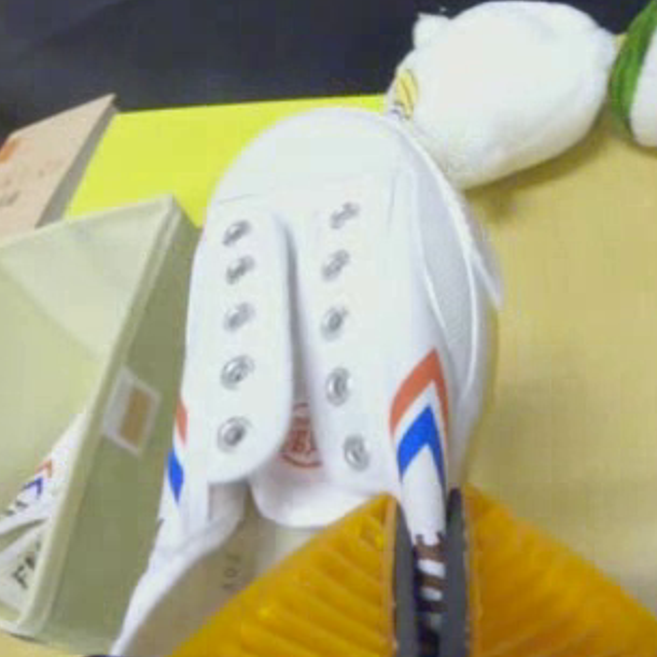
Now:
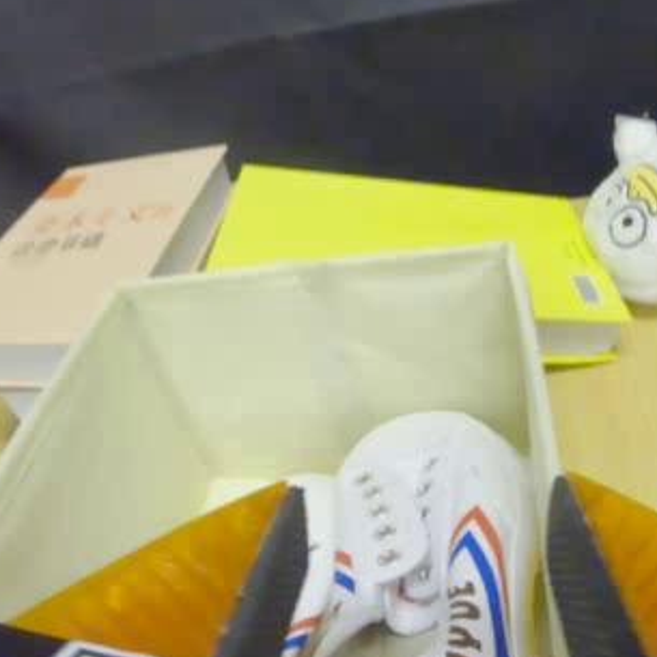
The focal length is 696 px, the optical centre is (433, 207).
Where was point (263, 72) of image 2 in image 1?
[151, 19]
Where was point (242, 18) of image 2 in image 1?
out of view
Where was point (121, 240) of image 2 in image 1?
[30, 195]
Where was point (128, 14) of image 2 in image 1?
out of view
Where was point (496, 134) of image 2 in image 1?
[358, 33]
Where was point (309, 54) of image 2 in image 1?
out of view
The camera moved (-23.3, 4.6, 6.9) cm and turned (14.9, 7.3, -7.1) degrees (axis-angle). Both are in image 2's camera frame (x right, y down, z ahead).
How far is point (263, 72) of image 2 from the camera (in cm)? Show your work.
Same point in image 1: (151, 19)
Lens distortion: too large to triangulate
Depth by eye ≈ 66.5 cm
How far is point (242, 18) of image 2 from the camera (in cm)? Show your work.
Same point in image 1: out of view, so can't triangulate
Depth by eye ≈ 63.8 cm
